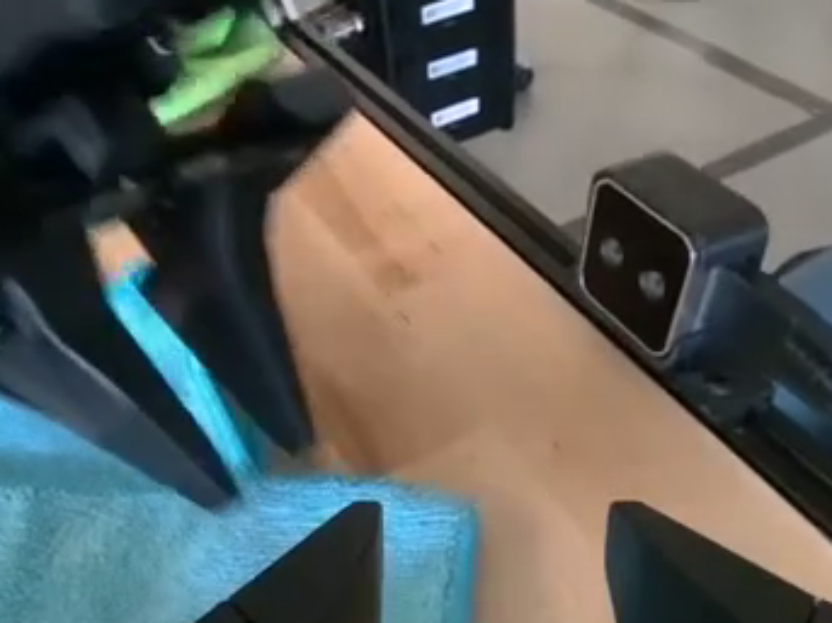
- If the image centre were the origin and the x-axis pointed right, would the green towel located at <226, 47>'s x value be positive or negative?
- negative
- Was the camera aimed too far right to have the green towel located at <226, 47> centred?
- yes
